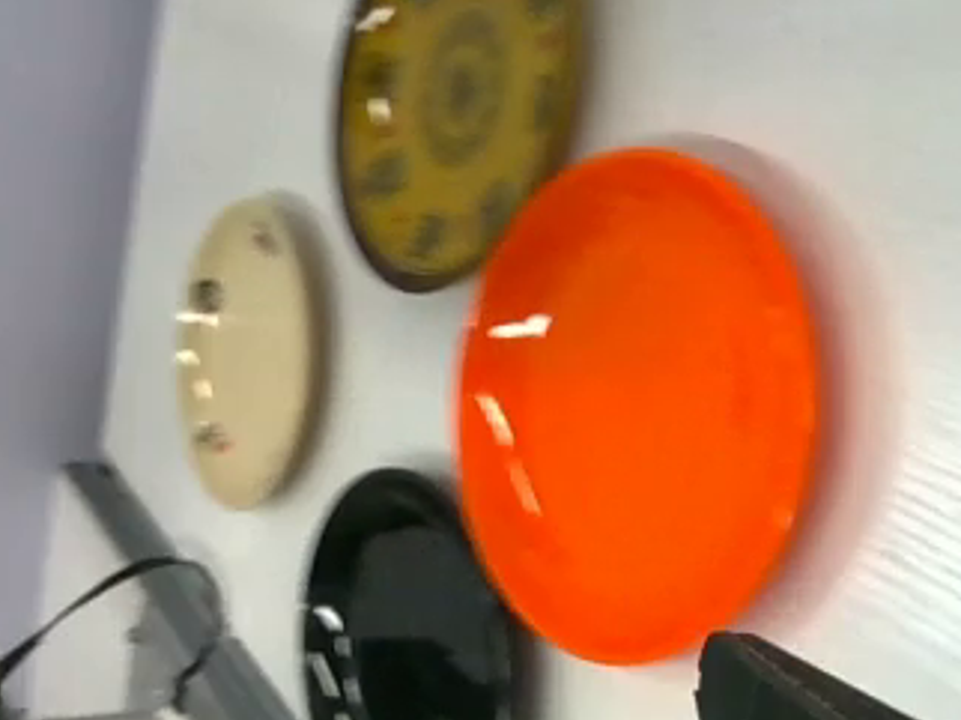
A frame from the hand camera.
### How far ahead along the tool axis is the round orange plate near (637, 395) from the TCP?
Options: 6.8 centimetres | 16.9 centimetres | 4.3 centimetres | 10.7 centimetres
16.9 centimetres

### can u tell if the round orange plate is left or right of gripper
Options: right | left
right

